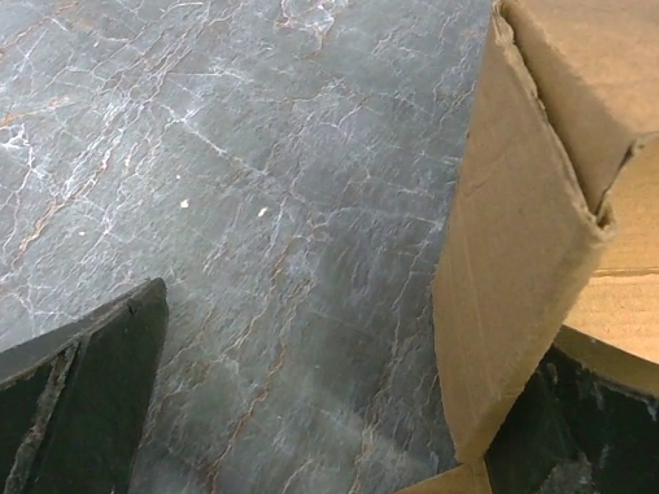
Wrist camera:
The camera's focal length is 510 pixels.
Q1. Is it more than 30 cm from the camera to the surface at 296,468?
A. Yes
B. No
A1. B

Q2. Depth of the surface at 337,490 minus depth of the surface at 605,450?
A. 6 cm
B. 10 cm
A2. A

Q3. Depth comparison between the surface at 395,201 and the surface at 519,473: which is farther?
A. the surface at 519,473
B. the surface at 395,201
A3. B

Q4. Determine whether the surface at 225,61 is positioned at a distance of less than 30 cm from the camera.
A. Yes
B. No
A4. A

Q5. distance camera the surface at 407,91
A. 10 cm
B. 19 cm
A5. B

